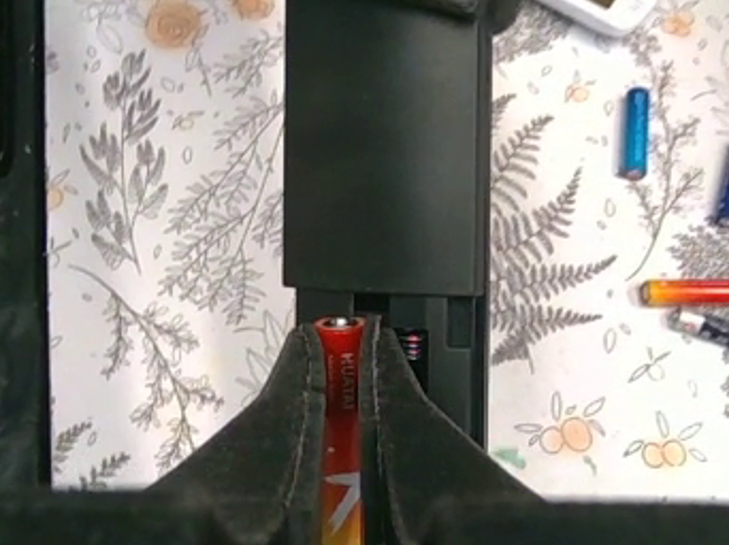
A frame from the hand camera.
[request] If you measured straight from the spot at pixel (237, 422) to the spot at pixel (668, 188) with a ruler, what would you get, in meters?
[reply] 0.305 metres
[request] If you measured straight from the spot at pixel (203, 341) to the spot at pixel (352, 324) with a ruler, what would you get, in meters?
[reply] 0.201 metres
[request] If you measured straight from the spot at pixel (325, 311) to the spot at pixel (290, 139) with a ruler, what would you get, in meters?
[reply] 0.032 metres
